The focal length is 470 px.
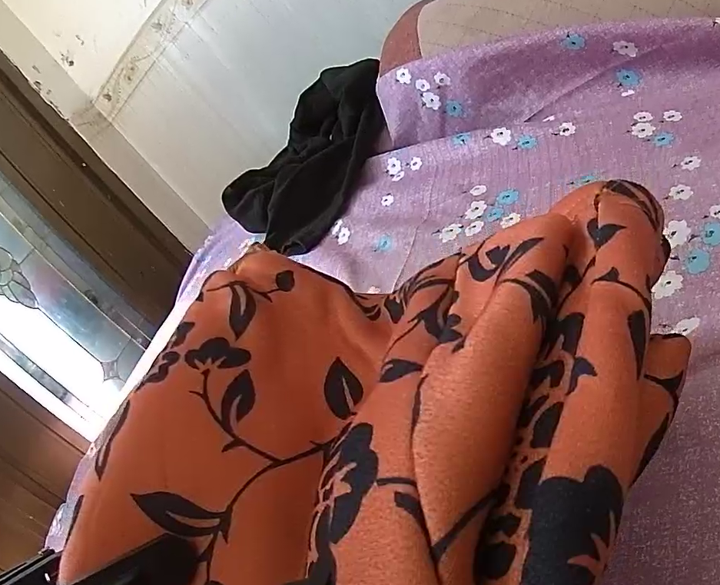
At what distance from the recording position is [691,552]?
0.400ft

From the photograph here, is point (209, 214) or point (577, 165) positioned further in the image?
point (209, 214)

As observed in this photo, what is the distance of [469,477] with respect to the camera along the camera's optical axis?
0.259 ft

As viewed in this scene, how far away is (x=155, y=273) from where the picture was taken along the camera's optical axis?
1.242 metres

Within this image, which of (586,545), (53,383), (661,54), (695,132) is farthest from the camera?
(53,383)

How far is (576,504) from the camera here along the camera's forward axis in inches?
2.52

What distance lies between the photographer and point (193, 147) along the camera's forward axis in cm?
117.9

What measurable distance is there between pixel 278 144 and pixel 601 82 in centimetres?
80.3

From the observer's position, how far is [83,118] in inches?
44.38

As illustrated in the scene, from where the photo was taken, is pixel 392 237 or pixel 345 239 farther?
pixel 345 239

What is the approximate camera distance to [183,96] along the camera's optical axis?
1065 millimetres

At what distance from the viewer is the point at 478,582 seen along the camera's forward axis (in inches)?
2.77

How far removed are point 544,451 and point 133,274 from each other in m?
1.294

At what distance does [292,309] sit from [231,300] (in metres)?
0.030

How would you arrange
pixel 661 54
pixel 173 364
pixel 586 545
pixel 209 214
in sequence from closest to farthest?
pixel 586 545 → pixel 173 364 → pixel 661 54 → pixel 209 214

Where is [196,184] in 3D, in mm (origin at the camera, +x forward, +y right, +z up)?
(1279, -466, 325)

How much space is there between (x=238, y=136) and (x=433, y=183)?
76.0 centimetres

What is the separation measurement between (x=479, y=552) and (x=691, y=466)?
13.6 cm

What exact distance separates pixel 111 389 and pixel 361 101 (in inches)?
35.47

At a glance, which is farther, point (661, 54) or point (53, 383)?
point (53, 383)

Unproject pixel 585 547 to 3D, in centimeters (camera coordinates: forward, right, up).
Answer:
(6.0, 3.5, -3.9)

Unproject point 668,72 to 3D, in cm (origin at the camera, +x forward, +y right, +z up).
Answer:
(38.9, 30.3, 26.1)

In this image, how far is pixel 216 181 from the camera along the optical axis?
1.248 meters
